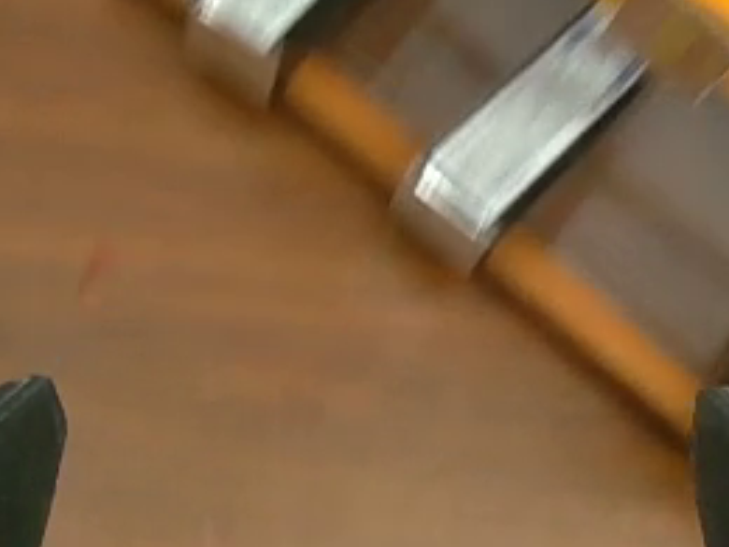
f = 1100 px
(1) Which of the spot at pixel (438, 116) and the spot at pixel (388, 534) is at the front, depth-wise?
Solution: The spot at pixel (388, 534).
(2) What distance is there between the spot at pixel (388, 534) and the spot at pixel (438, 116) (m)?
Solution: 0.196 m.
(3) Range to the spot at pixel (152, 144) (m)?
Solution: 0.495 m.
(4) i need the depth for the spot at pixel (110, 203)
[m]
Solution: 0.480 m.
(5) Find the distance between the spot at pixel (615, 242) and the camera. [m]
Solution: 0.515 m.
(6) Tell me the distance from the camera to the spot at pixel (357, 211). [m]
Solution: 0.501 m.
